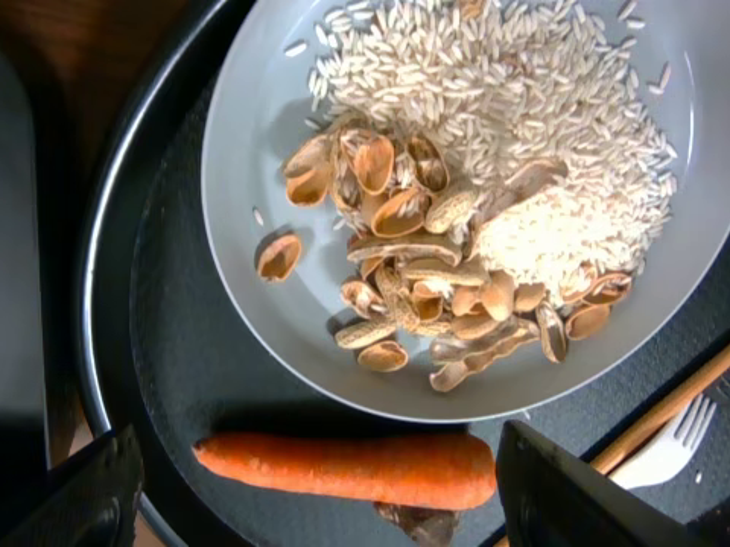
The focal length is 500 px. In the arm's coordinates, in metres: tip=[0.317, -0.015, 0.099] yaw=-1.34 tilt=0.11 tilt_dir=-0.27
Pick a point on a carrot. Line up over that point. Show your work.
Carrot: pixel (418, 470)
Spot straight below the gripper: (307, 269)
Gap right in the picture ≈ 0.047 m
Gap up in the picture ≈ -0.085 m
Picture right, in the arm's axes = (cos(yaw), sin(yaw)) = (cos(-1.34), sin(-1.34)) = (0.229, -0.973)
Picture up, in the arm's axes = (-sin(yaw), cos(yaw)) = (0.973, 0.229)
Move = gap right × picture right + gap up × picture up = 0.047 × (0.229, -0.973) + (-0.085) × (0.973, 0.229) = (-0.072, -0.065) m
New position = tip + move = (0.317, -0.015) + (-0.072, -0.065) = (0.245, -0.080) m
Length of the move = √((-0.072)² + (-0.065)²) = 0.097 m
Already lined up (within 0.02 m)? 0.097 ≥ 0.02, so no
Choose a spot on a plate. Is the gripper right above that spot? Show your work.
Plate: pixel (695, 37)
Spot straight below the gripper: (307, 269)
Gap right in the picture ≈ 0.126 m
Gap up in the picture ≈ 0.082 m
Picture right, in the arm's axes = (cos(yaw), sin(yaw)) = (cos(-1.34), sin(-1.34)) = (0.229, -0.973)
Picture up, in the arm's axes = (-sin(yaw), cos(yaw)) = (0.973, 0.229)
Move = gap right × picture right + gap up × picture up = 0.126 × (0.229, -0.973) + 0.082 × (0.973, 0.229) = (0.109, -0.104) m
New position = tip + move = (0.317, -0.015) + (0.109, -0.104) = (0.426, -0.119) m
Length of the move = √(0.109² + (-0.104)²) = 0.151 m
Lined up (within 0.02 m)? 0.151 ≥ 0.02, so no
